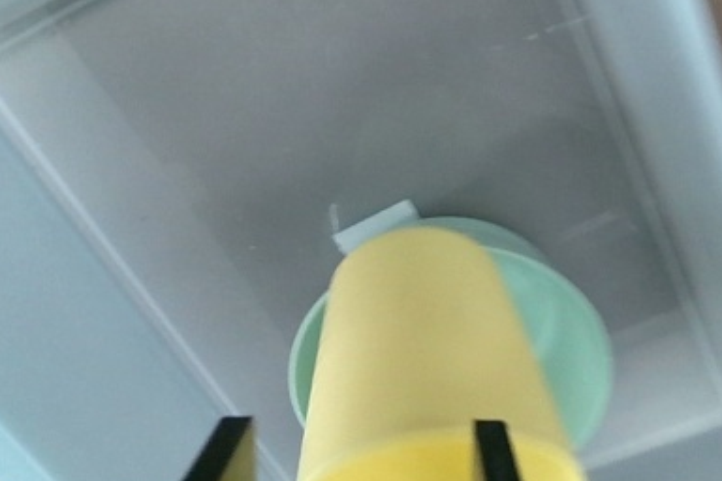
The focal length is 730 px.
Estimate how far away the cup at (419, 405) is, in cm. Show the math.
Real size: about 7.6 cm
Opposite edges: (301, 456), (533, 356)
Size in the image = sqrt((533 - 301)^2 + (456 - 356)^2) = 253 px
Depth = focal length * real size / size in the image = 730 * 7.6 / 253 = 21.9 cm
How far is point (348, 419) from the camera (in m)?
0.198
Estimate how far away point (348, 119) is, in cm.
28.2
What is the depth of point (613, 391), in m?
0.339
